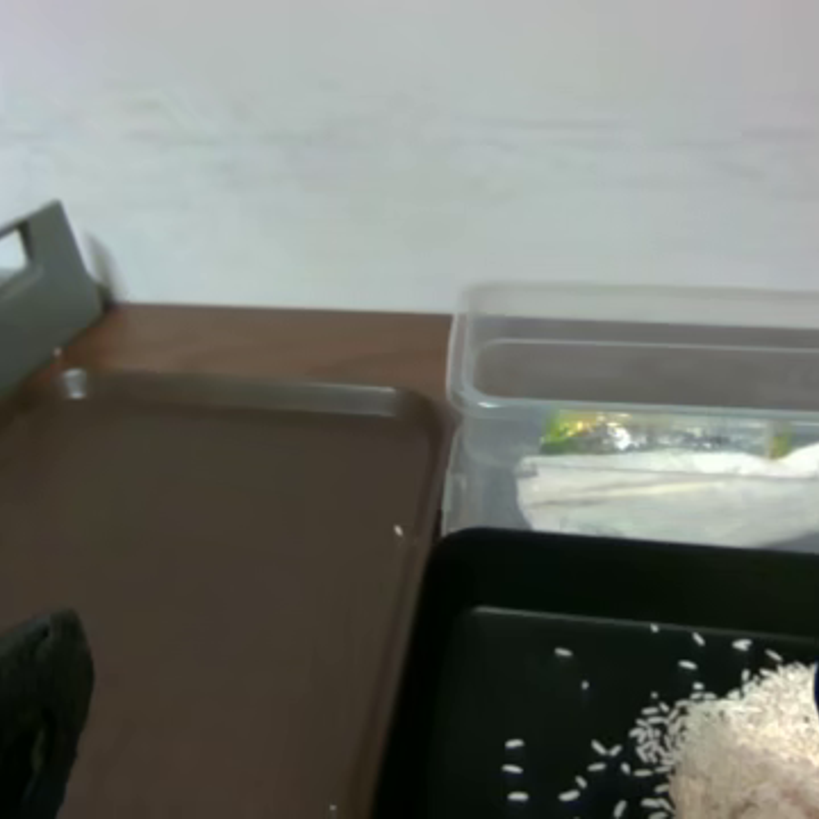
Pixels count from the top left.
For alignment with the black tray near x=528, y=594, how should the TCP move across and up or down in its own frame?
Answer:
0.037 meters right and 0.145 meters down
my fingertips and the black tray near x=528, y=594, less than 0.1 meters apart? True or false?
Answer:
false
